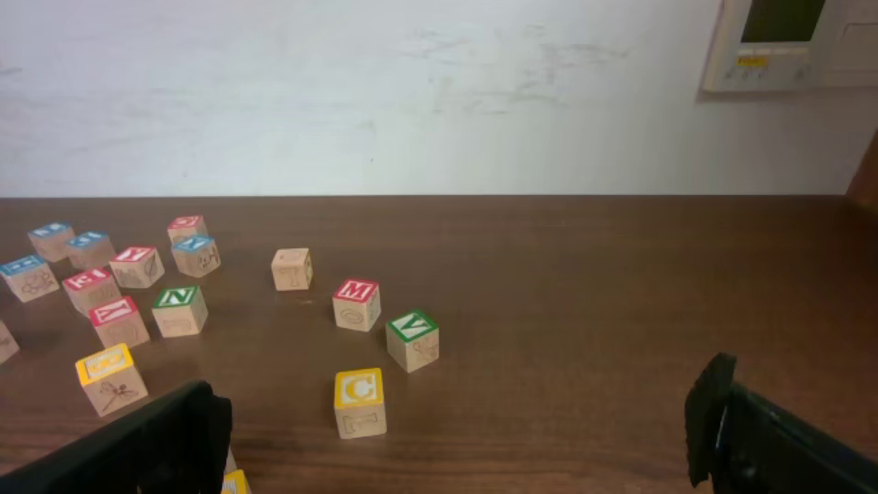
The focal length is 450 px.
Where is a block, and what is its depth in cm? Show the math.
Pixel: (361, 419)
Opposite edges: (355, 371), (363, 435)
Apparent size = √((363 - 355)² + (435 - 371)²) = 64 px
Physical size ≈ 4.0 cm
Depth = focal length × physical size / apparent size = 450 × 4.0 / 64 = 28.1 cm
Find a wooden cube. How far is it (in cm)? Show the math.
Pixel: (111, 382)
Opposite edges: (98, 353), (123, 406)
Apparent size = √((123 - 98)² + (406 - 353)²) = 59 px
Physical size ≈ 4.1 cm
Depth = focal length × physical size / apparent size = 450 × 4.1 / 59 = 31.3 cm
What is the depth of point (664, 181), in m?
0.616
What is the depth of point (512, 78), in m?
0.551
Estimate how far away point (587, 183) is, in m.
0.618
